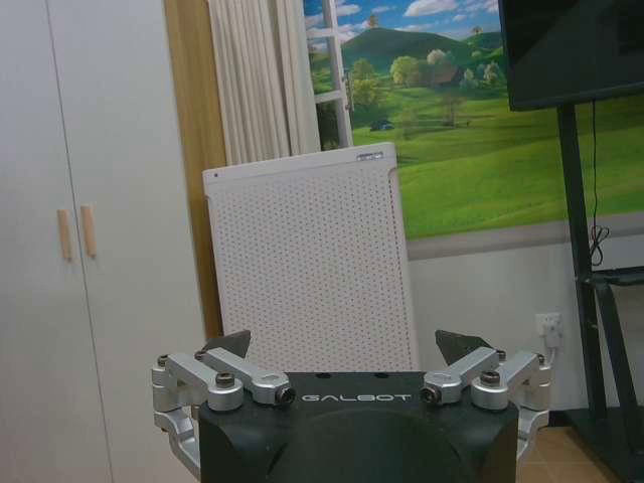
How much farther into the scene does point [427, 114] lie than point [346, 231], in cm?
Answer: 44 centimetres
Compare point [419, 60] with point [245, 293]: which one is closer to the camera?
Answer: point [245, 293]
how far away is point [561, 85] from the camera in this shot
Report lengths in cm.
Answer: 121 centimetres
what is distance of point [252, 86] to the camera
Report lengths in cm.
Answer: 149 centimetres
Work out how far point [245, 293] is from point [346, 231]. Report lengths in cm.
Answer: 34 centimetres
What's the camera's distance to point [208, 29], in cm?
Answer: 149 centimetres
